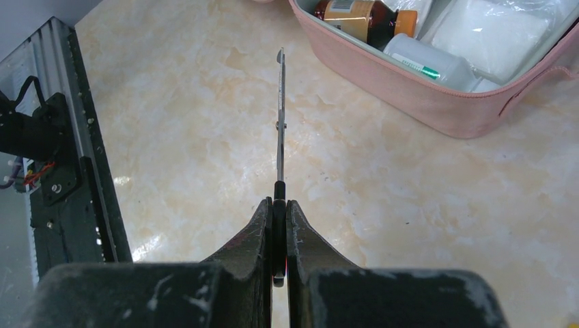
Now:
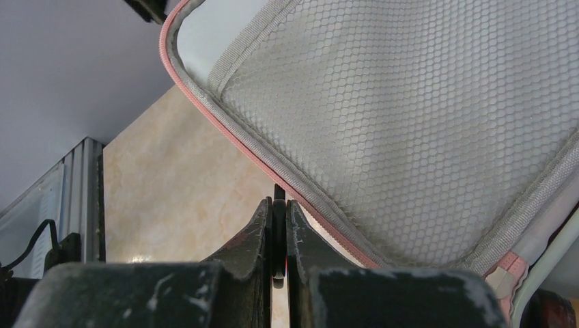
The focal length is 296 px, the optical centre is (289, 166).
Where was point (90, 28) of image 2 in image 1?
out of view
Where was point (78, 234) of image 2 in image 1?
[62, 95]
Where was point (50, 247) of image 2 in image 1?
[38, 105]
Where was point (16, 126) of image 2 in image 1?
out of view
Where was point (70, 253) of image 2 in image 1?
[60, 111]
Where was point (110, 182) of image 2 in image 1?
[88, 50]
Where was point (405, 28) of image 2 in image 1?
out of view
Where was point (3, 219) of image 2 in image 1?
out of view
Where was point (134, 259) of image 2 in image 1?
[122, 102]
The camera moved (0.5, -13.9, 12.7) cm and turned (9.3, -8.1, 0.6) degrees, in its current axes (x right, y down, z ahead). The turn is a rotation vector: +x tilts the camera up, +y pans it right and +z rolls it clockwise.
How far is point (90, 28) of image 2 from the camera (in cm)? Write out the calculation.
Same point in image 1: out of view, so can't triangulate
Estimated depth ~ 44.7 cm
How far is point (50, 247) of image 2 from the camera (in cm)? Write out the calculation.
Same point in image 1: (38, 105)
Lens distortion: small
Corrected for the turn = (38, 105) rotated by (-9.3, 8.1, -0.6) degrees = (106, 160)
Shift in y = 160 - 247 = -87 px
Pixels from centre = 160 - 166 = -6 px
Depth = (focal length * move down - pixels from centre * move ahead) / shift = (296 * (-13.9) - (-6) * 12.7) / (-87) = (-4114.4 - (-76.2)) / (-87) = -4038.2 / (-87) = 46.4 cm
